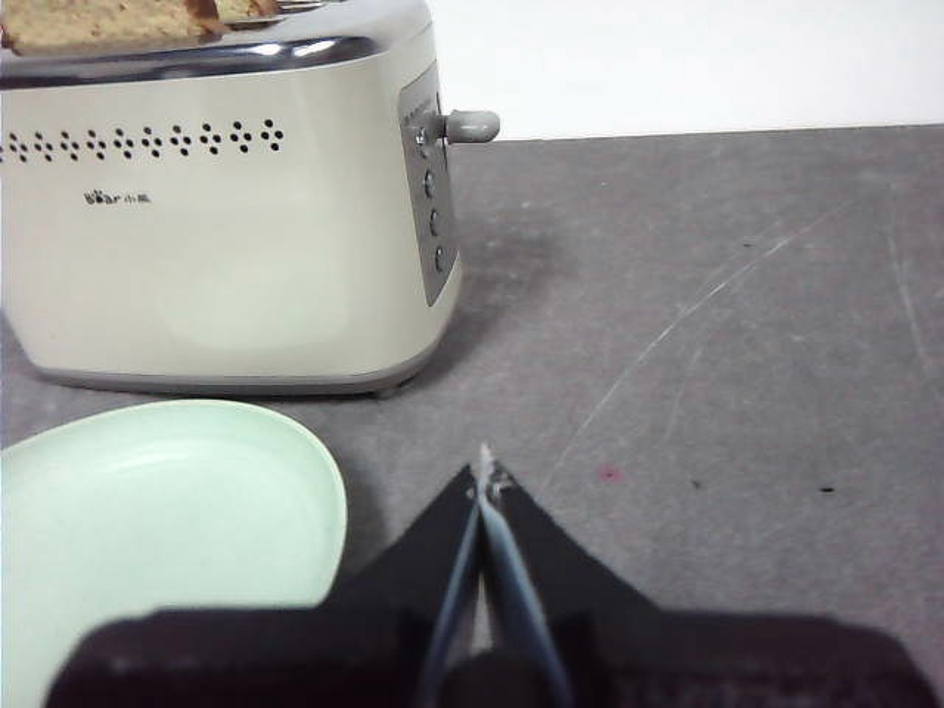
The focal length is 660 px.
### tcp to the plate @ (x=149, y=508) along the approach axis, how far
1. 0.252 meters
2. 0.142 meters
2

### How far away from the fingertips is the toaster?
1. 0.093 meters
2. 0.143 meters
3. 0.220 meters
3

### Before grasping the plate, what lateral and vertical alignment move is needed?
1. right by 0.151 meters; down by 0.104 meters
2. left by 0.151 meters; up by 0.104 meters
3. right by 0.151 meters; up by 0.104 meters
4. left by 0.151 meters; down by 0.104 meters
4

